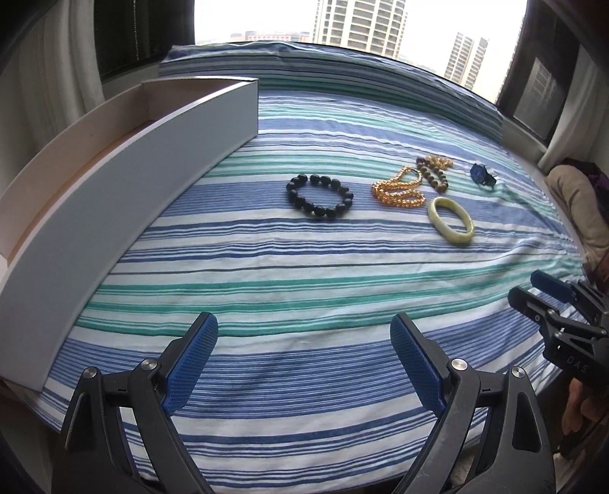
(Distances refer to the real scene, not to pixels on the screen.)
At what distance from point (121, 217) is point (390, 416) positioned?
30.4cm

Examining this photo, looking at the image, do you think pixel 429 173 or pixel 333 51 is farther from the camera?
pixel 333 51

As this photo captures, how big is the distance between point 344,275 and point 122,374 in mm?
192

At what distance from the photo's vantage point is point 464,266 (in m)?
0.239

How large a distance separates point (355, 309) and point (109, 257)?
0.822 ft

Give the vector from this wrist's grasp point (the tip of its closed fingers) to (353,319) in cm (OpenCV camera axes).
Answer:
(4.4, 2.3, 6.1)

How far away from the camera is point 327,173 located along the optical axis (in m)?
0.306

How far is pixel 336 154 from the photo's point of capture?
0.339m

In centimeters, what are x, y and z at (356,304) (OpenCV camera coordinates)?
(4.8, 4.6, 20.1)

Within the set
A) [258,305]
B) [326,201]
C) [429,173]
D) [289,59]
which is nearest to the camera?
[258,305]

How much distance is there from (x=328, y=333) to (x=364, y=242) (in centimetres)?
10.7

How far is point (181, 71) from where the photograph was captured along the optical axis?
17.38 inches

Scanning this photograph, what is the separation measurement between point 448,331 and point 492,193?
0.357 meters

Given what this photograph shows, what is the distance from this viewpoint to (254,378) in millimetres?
156

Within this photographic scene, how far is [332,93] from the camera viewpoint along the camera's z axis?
543 millimetres

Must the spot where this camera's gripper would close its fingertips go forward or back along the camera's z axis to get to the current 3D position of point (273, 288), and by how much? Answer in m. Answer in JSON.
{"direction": "forward", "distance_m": 0.071}

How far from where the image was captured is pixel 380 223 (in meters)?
0.260

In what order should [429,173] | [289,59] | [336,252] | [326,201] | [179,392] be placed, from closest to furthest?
[179,392] < [336,252] < [326,201] < [429,173] < [289,59]

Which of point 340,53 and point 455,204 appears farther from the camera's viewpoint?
point 340,53

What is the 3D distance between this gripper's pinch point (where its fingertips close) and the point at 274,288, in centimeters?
7.5

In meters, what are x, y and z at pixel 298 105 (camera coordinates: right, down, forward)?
(-0.009, -0.331, 0.456)

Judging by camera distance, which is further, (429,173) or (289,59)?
(289,59)

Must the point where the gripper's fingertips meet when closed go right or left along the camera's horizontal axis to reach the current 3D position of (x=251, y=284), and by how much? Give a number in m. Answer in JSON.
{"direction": "left", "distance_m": 0.044}

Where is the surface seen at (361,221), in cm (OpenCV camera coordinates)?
(6.7, -3.5, 26.0)

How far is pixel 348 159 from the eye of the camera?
0.334 metres

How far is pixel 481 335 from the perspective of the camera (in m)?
0.187

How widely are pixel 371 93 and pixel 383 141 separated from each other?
303mm
